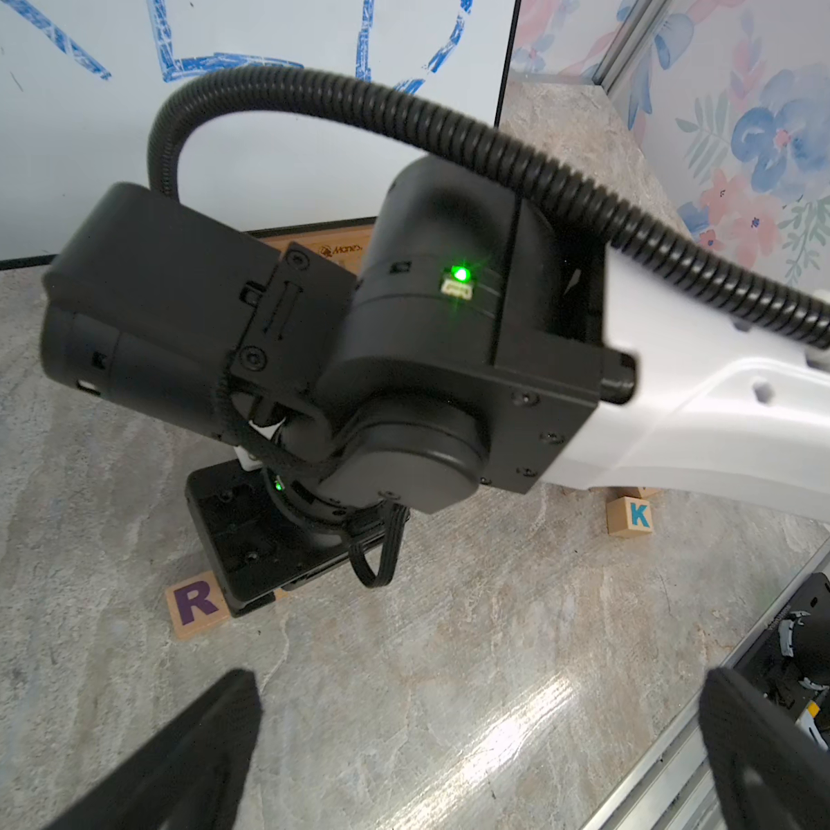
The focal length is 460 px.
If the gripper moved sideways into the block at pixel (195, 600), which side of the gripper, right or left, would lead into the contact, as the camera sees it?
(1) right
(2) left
2
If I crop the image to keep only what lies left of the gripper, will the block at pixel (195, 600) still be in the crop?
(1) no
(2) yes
2
